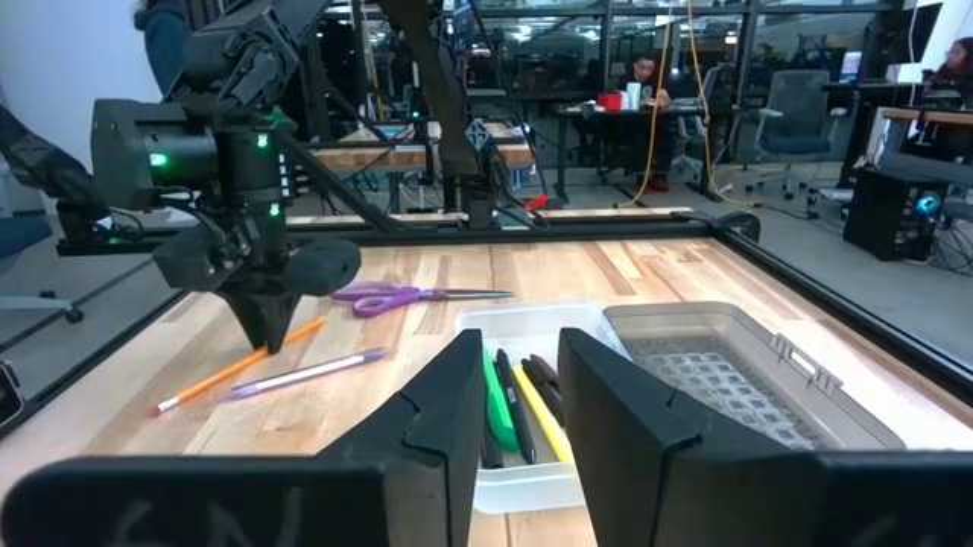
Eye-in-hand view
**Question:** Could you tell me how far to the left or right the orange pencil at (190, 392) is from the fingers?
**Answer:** left 0.265 metres

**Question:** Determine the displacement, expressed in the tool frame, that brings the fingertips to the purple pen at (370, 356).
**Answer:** left 0.123 metres, then down 0.183 metres, then forward 0.318 metres

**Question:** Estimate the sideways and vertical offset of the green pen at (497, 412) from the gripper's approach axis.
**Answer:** left 0.004 metres, then down 0.162 metres

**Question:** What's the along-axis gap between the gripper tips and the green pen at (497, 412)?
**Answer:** 0.203 metres

